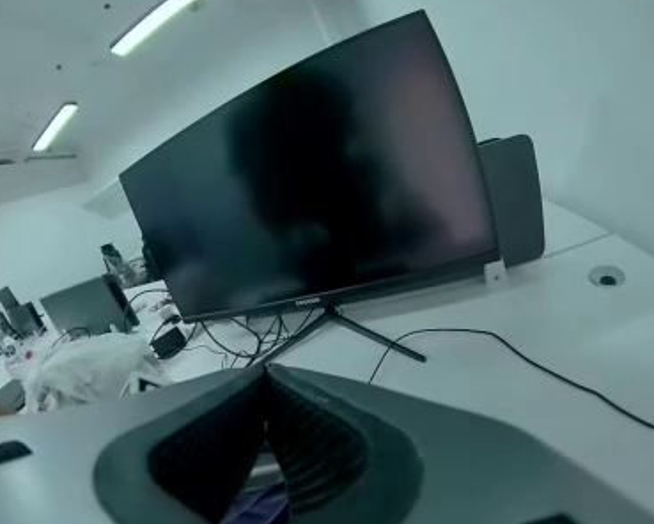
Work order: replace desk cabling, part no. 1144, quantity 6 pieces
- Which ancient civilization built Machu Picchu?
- The Inca
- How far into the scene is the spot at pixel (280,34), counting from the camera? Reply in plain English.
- The spot at pixel (280,34) sits about 232 cm away.
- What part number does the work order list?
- 1144
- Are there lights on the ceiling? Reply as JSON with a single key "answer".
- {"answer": "yes"}
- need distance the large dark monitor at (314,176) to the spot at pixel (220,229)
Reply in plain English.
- Best guess: 19 cm.
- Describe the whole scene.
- A curved dark screen on a splayed stand sits on a white desk, seen at a tilt in a white-walled room with ceiling lights. Tangled black cables, a pale plastic bag and other equipment are to the left. Part of a dark gripper fills the bottom of the view.
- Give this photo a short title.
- Tilted view of an office desk
